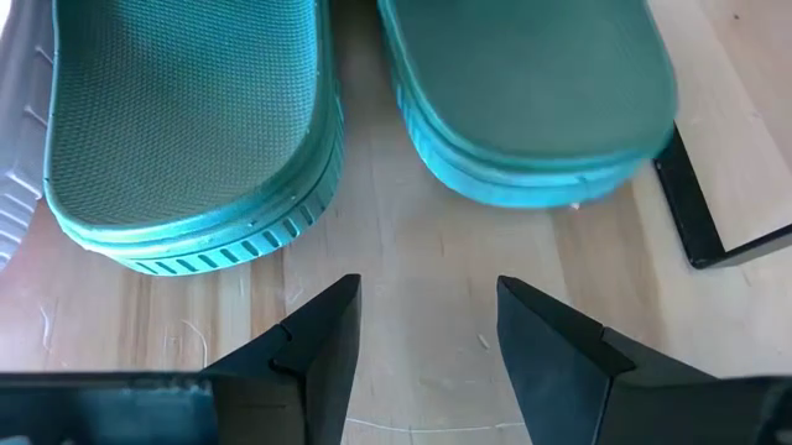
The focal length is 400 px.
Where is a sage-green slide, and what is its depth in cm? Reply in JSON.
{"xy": [196, 153], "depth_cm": 10.8}
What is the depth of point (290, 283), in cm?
12.2
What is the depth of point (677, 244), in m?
0.13
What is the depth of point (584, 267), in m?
0.12
